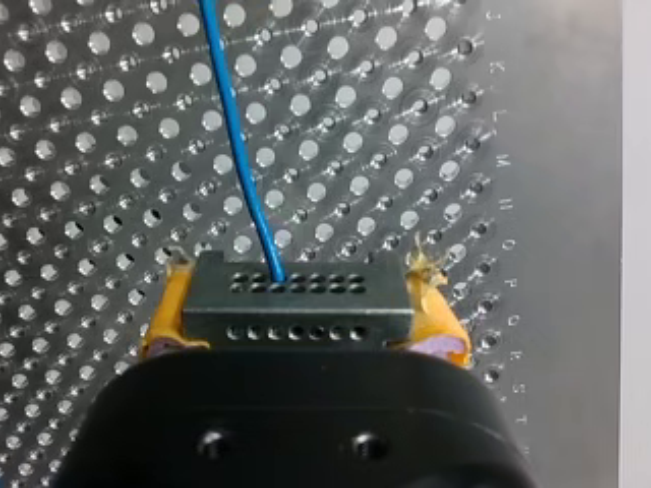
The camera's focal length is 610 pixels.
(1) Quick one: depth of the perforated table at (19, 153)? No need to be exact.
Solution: 28 cm
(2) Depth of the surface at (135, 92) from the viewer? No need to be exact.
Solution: 27 cm
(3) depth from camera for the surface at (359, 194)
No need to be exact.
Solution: 28 cm
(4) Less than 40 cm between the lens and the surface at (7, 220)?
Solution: yes
